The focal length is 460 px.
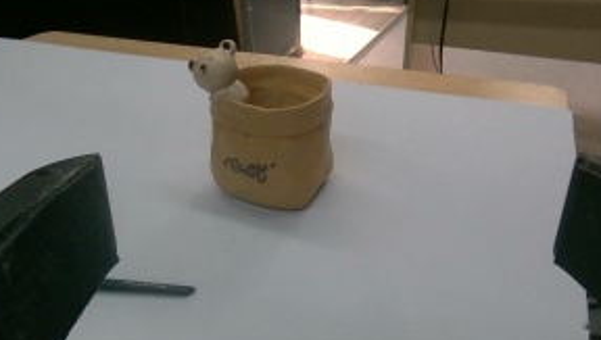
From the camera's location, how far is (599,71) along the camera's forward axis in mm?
2173

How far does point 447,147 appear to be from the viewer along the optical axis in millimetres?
364

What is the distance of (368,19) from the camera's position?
9.964 ft

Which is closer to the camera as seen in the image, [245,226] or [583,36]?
[245,226]

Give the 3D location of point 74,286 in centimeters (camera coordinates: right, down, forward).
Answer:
(-3.9, 2.0, 7.7)

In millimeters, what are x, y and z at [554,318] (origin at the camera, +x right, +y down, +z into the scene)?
(128, 75, 222)

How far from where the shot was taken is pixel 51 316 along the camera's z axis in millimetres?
71

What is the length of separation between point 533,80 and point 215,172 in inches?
87.43

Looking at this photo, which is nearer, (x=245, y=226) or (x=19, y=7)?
(x=245, y=226)

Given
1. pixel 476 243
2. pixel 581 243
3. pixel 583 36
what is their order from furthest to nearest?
1. pixel 583 36
2. pixel 476 243
3. pixel 581 243

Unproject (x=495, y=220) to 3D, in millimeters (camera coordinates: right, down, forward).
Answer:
(125, 32, 286)

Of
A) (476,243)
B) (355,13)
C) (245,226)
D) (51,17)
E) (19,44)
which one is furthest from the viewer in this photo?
(355,13)

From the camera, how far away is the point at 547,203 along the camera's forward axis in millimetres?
298

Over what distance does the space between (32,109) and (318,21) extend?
9.024ft

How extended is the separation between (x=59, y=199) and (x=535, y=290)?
0.782ft

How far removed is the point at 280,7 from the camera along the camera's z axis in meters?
2.119

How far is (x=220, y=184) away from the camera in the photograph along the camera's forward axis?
319mm

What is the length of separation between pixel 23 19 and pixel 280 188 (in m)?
1.560

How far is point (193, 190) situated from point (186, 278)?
0.292ft

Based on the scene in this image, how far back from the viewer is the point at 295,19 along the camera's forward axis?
2.323 m

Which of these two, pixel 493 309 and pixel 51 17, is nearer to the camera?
pixel 493 309

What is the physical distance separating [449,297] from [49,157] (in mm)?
340

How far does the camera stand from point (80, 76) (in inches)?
21.31
